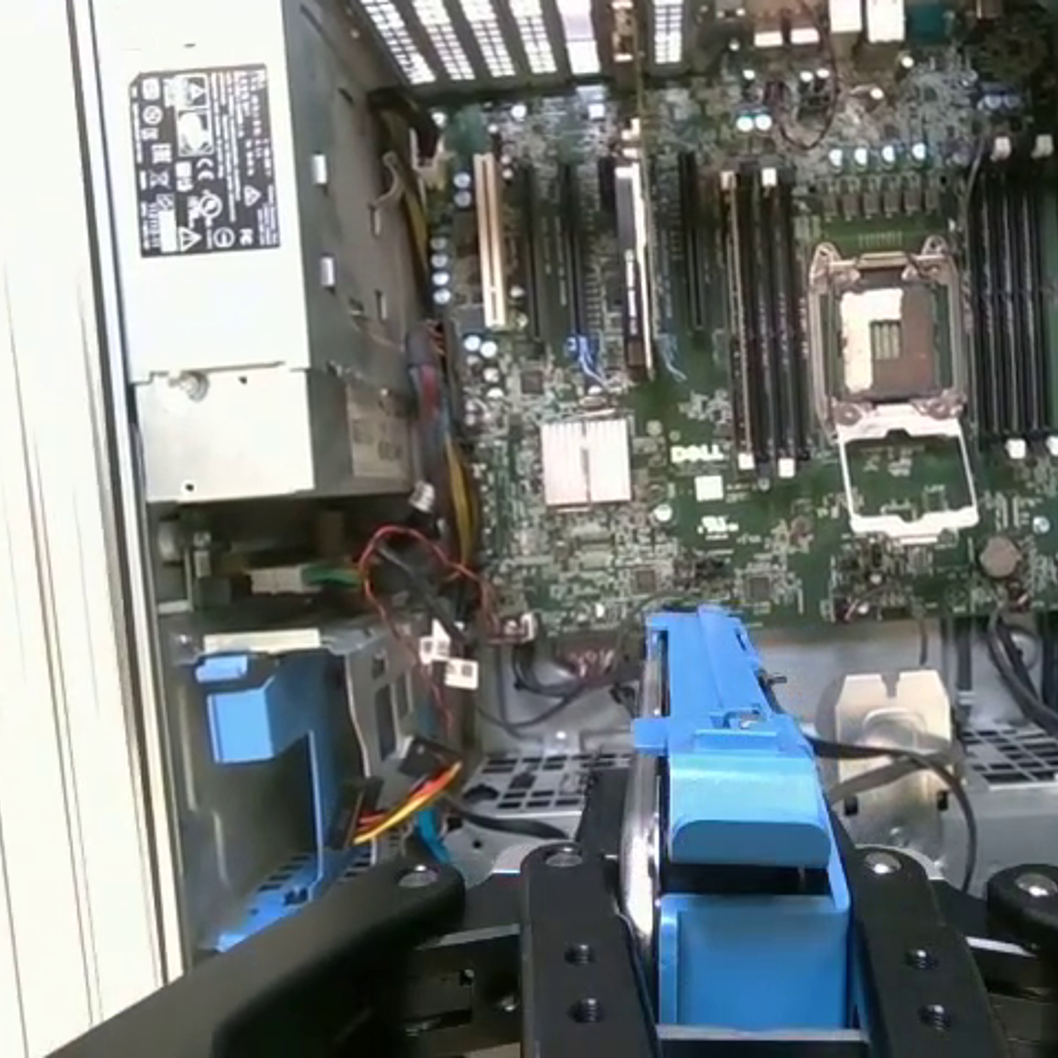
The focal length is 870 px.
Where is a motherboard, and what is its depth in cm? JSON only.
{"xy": [750, 298], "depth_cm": 44.1}
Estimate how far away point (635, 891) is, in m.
0.098
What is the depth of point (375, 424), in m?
0.375
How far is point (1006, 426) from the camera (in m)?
0.441
